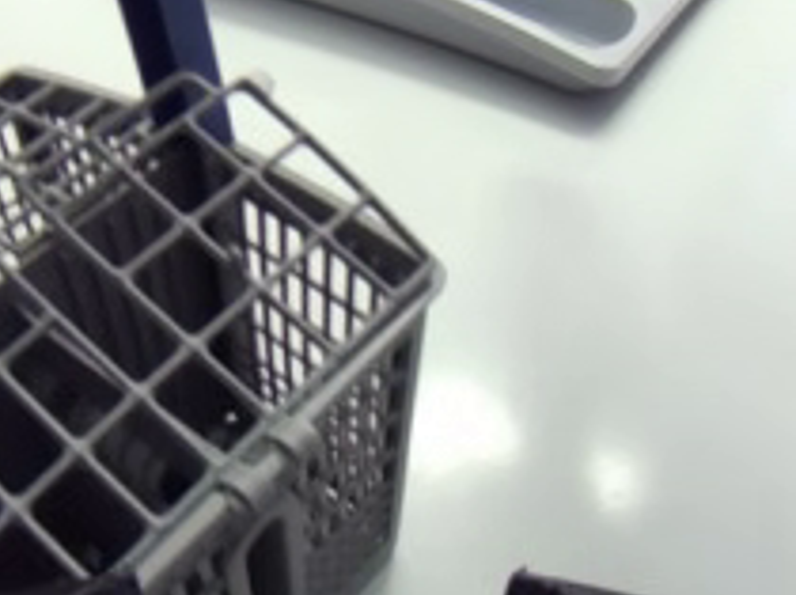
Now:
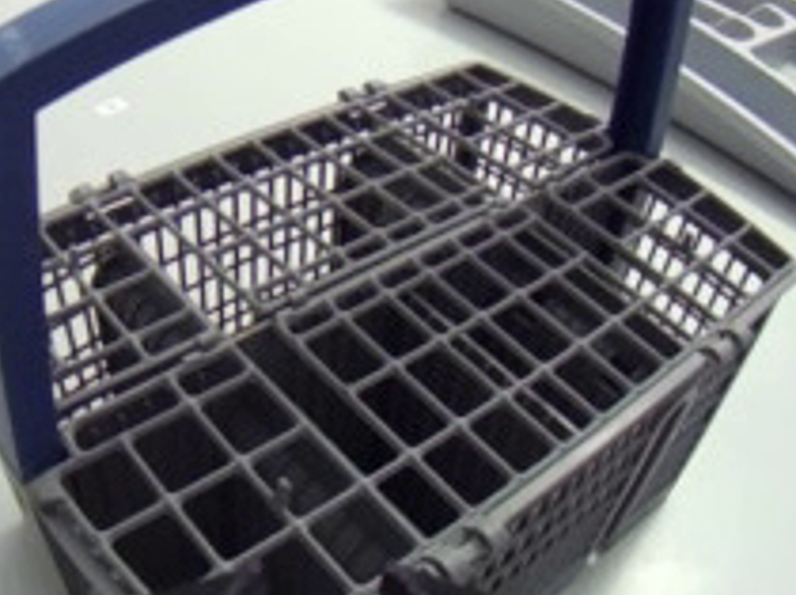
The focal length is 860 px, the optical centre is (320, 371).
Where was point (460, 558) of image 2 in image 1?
out of view
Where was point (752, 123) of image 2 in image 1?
[495, 16]
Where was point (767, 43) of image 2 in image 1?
out of view
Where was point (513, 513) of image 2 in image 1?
out of view
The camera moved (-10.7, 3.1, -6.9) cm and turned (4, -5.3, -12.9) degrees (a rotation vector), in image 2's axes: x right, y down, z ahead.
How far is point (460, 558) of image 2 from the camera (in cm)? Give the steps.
Match in image 1: out of view, so can't triangulate
Depth ≈ 16.3 cm
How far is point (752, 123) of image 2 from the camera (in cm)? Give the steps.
Match in image 1: (495, 16)
Lens distortion: too large to triangulate
Depth ≈ 46.2 cm
